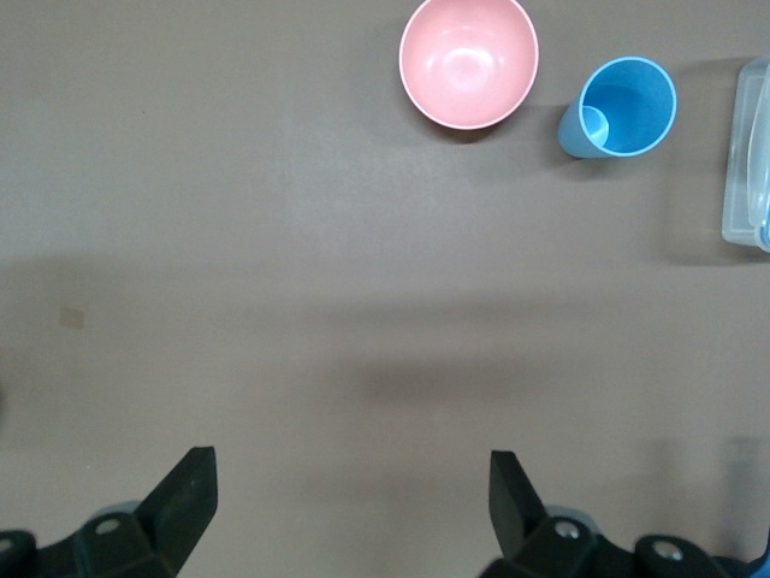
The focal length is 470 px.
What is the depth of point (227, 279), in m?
0.547
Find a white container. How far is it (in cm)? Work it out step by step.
Position in the image: (747, 187)
Edge pixels: (745, 65), (745, 245)
Apparent size = 245 − 65 = 180 px
Physical size ≈ 18.7 cm
Distance = focal length × physical size / apparent size = 470 × 18.7 / 180 = 48.8 cm
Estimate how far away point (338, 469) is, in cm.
57.4
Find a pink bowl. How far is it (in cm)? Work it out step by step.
Position in the image: (469, 54)
Edge pixels: (400, 65), (537, 65)
Apparent size = 537 − 400 = 137 px
Physical size ≈ 13.6 cm
Distance = focal length × physical size / apparent size = 470 × 13.6 / 137 = 46.7 cm
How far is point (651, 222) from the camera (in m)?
0.515
